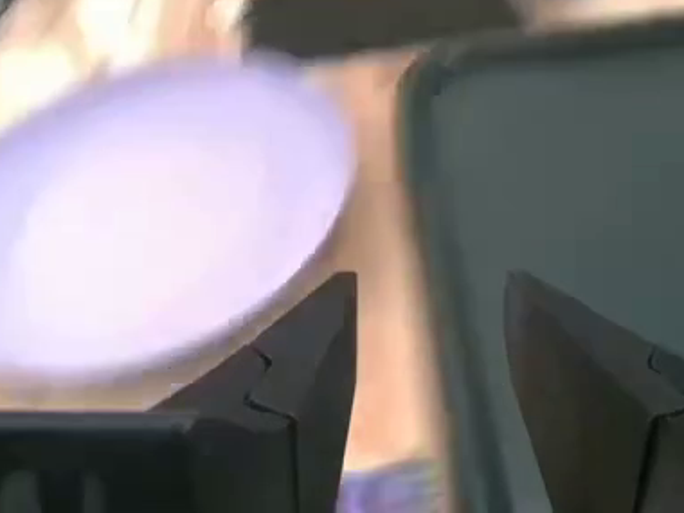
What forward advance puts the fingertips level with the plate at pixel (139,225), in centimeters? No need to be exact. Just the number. 23
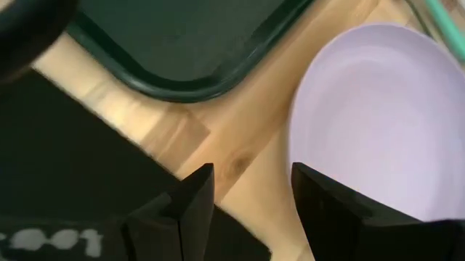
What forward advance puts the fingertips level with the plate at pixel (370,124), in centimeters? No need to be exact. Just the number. 14
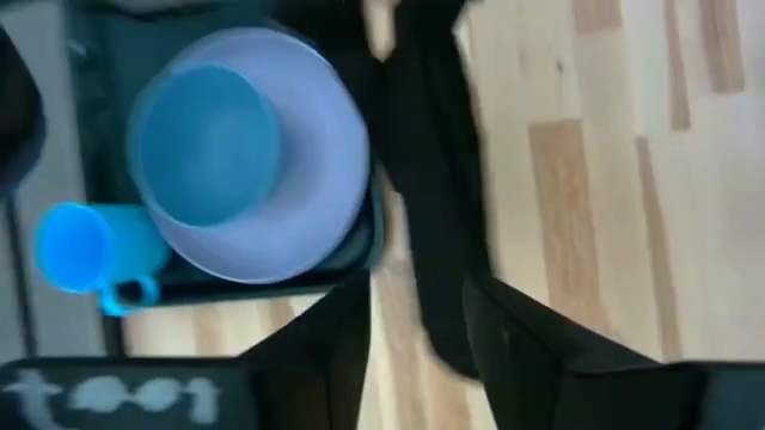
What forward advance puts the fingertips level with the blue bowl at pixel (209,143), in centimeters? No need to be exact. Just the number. 30
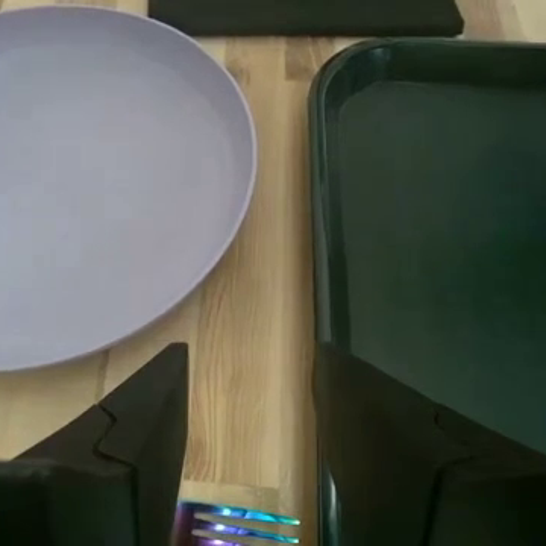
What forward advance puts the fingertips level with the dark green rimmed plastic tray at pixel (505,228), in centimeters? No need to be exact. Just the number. 18
